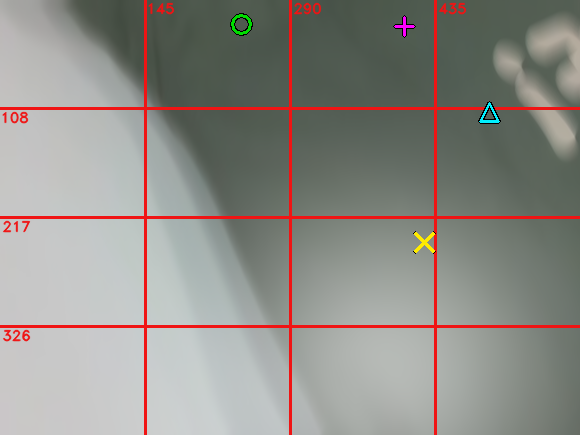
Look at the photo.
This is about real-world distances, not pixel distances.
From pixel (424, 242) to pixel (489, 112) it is 7.0 cm.
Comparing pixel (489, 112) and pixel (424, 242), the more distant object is pixel (489, 112).
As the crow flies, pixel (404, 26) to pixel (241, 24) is 6.9 cm.
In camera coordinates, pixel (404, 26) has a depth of 28.2 cm.
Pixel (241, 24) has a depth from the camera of 25.8 cm.
